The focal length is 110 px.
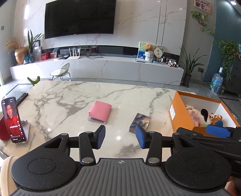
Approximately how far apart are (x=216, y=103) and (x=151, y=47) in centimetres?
142.6

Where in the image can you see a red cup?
(3,128)

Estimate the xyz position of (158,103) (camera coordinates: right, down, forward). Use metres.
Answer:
(0.185, 0.014, 0.543)

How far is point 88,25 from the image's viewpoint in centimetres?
134.1

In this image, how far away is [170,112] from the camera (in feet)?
1.528

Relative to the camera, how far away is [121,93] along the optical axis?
596mm

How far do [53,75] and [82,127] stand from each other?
4.217 feet

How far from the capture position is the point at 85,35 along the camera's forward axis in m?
1.518

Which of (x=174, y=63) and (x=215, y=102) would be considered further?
(x=174, y=63)

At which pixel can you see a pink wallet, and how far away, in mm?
(100,112), 426 mm

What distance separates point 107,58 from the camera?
160.3 centimetres

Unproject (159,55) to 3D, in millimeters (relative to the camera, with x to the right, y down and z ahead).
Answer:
(618, -718, 1624)

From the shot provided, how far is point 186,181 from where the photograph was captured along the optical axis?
38 millimetres

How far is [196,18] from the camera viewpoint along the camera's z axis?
49.52 inches

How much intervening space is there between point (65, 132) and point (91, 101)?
0.670 ft

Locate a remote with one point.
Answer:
(21,97)

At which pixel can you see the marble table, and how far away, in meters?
[75,96], 0.537 meters

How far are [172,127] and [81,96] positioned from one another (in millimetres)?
440

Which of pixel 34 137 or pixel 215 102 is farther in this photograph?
pixel 215 102

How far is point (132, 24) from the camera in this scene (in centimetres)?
144.2

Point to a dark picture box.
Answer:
(141, 122)

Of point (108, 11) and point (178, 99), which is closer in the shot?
point (178, 99)

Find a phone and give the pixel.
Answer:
(13, 120)
